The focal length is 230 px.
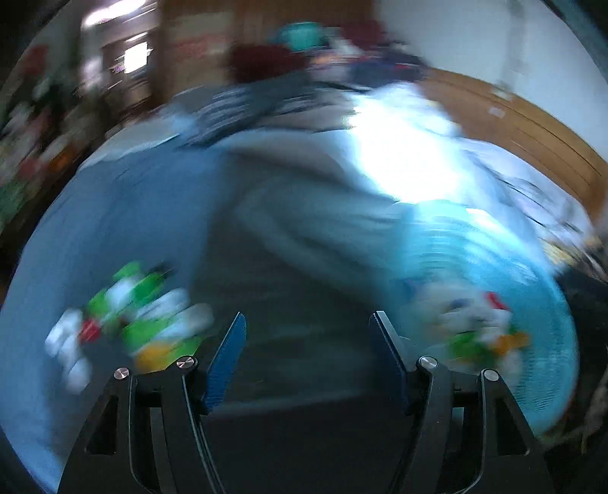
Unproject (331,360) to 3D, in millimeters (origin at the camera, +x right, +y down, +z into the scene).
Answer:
(28, 108, 226)

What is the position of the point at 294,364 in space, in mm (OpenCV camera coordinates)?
(-11, 108, 218)

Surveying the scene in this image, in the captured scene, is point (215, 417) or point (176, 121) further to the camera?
point (176, 121)

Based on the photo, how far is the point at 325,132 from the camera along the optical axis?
65.1cm

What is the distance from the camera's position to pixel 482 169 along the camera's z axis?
1.689ft

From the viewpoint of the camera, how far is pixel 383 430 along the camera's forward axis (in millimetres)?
170

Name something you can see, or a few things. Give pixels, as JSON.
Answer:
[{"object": "basket", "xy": [532, 288]}]

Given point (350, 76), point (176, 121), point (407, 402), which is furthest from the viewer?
point (350, 76)

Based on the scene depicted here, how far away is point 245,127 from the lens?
63.0 cm

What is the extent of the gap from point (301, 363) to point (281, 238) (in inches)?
7.83

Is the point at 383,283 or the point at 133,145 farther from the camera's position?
the point at 133,145

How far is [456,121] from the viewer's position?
1033mm

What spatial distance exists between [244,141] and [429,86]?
143.5 cm

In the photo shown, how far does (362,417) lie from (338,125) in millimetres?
787

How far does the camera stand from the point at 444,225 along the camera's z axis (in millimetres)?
322

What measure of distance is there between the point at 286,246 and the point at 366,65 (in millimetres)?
1525

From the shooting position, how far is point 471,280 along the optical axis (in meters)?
0.340

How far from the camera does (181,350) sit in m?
0.203
